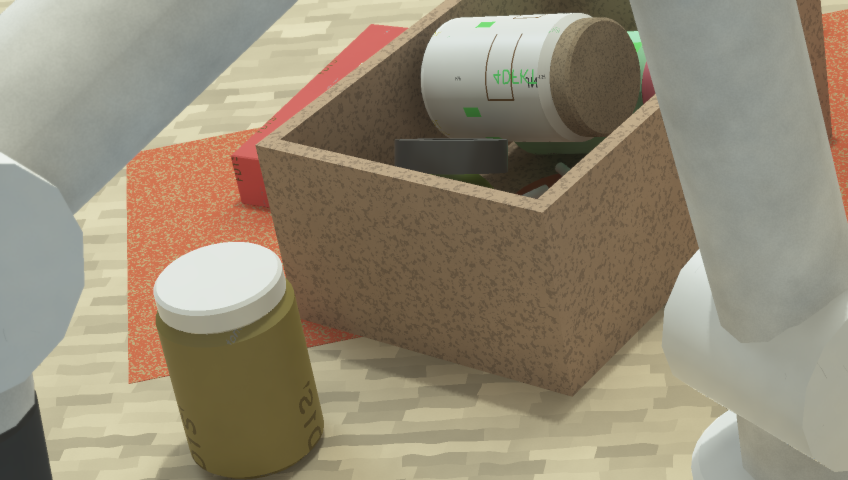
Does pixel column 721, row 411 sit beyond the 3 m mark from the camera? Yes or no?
No.

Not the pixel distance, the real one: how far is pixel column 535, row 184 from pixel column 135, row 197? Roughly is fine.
0.3 m.

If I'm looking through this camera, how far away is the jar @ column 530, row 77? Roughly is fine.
1.4 m.

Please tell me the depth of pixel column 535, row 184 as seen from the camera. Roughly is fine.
1.5 m.

